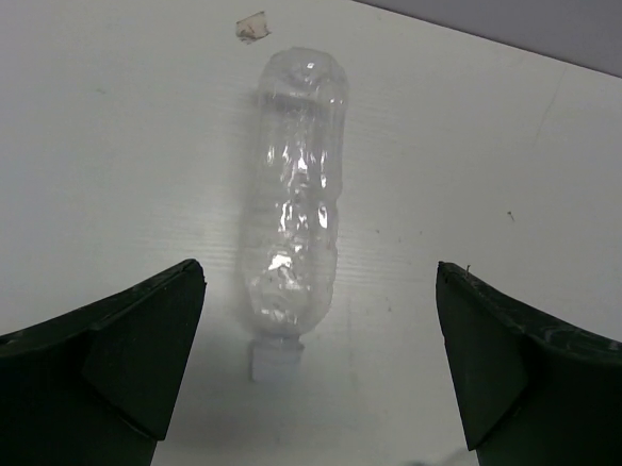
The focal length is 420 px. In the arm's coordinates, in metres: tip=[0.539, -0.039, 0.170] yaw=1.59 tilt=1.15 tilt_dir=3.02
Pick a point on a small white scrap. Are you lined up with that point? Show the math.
Small white scrap: pixel (251, 29)
Going straight down, the gripper lands at: (262, 298)
Offset right in the image ≈ -0.018 m
Offset up in the image ≈ 0.207 m
Image right, in the arm's axes = (cos(yaw), sin(yaw)) = (cos(1.59), sin(1.59)) = (-0.019, 1.000)
Image up, in the arm's axes = (-sin(yaw), cos(yaw)) = (-1.000, -0.019)
Move = offset right × image right + offset up × image up = -0.018 × (-0.019, 1.000) + 0.207 × (-1.000, -0.019) = (-0.207, -0.022) m
Target = tip + move = (0.539, -0.039) + (-0.207, -0.022) = (0.332, -0.061) m
Distance to move = √((-0.207)² + (-0.022)²) = 0.208 m
Lined up (within 0.02 m)? 0.208 ≥ 0.02, so no
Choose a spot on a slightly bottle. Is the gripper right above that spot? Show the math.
Slightly bottle: pixel (292, 220)
Going straight down, the gripper lands at: (262, 298)
Offset right in the image ≈ 0.016 m
Offset up in the image ≈ 0.053 m
Image right, in the arm's axes = (cos(yaw), sin(yaw)) = (cos(1.59), sin(1.59)) = (-0.019, 1.000)
Image up, in the arm's axes = (-sin(yaw), cos(yaw)) = (-1.000, -0.019)
Move = offset right × image right + offset up × image up = 0.016 × (-0.019, 1.000) + 0.053 × (-1.000, -0.019) = (-0.053, 0.015) m
Target = tip + move = (0.539, -0.039) + (-0.053, 0.015) = (0.486, -0.024) m
Distance to move = √((-0.053)² + 0.015²) = 0.055 m
Lined up (within 0.02 m)? 0.055 ≥ 0.02, so no
